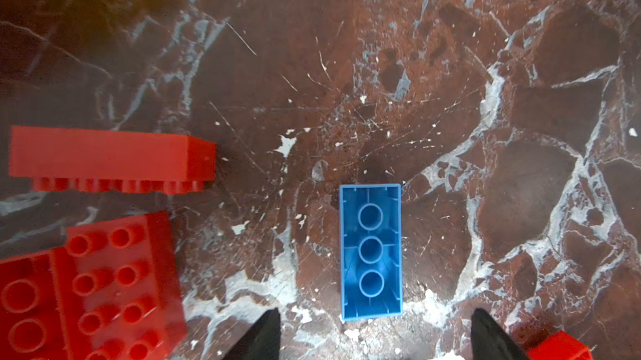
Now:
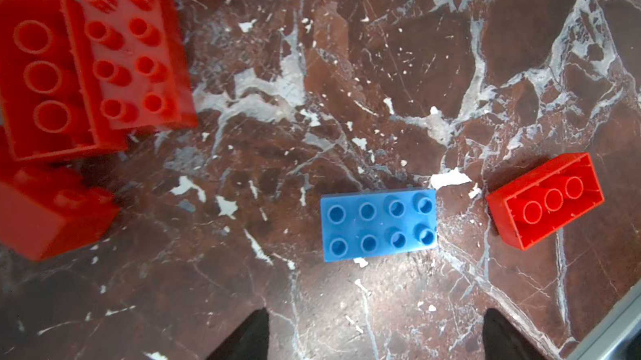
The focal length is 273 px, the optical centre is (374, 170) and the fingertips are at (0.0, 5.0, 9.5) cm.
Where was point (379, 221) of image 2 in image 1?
out of view
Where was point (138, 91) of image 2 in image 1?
[123, 339]
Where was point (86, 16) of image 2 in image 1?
[74, 270]
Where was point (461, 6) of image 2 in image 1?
[457, 185]
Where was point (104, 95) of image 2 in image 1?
[88, 349]
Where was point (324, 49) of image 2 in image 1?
[317, 243]
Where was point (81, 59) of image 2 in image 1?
[66, 316]
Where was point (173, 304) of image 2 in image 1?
out of view
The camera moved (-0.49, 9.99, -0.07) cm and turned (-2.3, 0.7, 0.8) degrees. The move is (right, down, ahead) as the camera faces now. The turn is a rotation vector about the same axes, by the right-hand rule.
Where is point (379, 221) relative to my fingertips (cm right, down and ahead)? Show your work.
Match in image 1: out of view, so can't triangulate
Estimated depth: about 14.7 cm
Right of the camera = (x - centre x) * depth / focal length = (379 - 374) * 14.7 / 273 = 0.3 cm
Down from the camera = (y - centre y) * depth / focal length = (221 - 170) * 14.7 / 273 = 2.7 cm
Offset = (right, down, depth) - fingertips = (0.3, 2.7, 14.7) - (0.0, 5.0, 9.5) = (0.3, -2.3, 5.2) cm
Between the fingers? no
